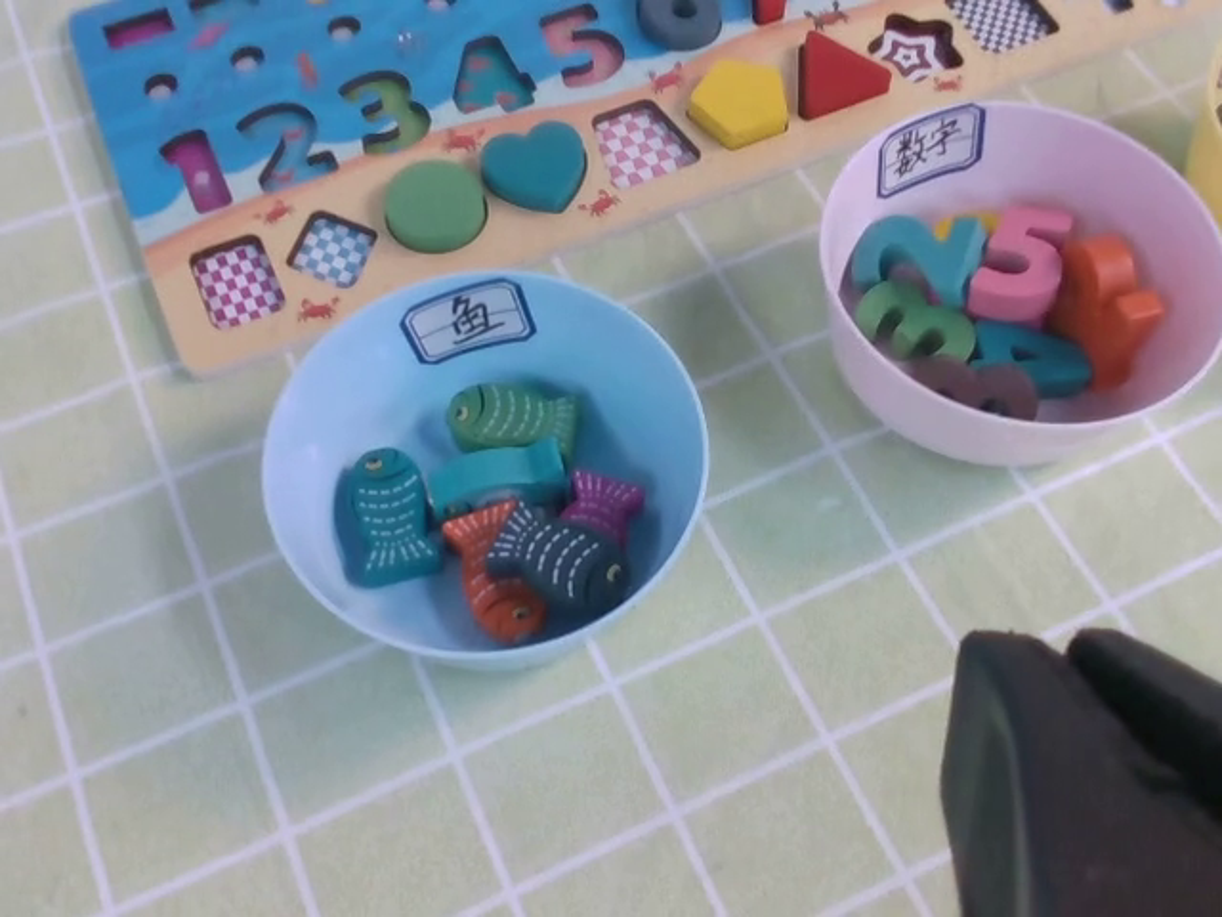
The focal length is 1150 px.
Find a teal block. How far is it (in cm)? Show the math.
Position in the image: (503, 478)
Opposite edges: (430, 492), (564, 468)
Span in the image = √((564 − 430)² + (492 − 468)²) = 136 px
True span ≈ 3.8 cm
Distance from the camera = focal length × true span / span in the image = 1150 × 3.8 / 136 = 32.1 cm
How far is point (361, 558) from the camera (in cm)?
31.9
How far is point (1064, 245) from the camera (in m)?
0.362
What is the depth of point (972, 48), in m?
0.432
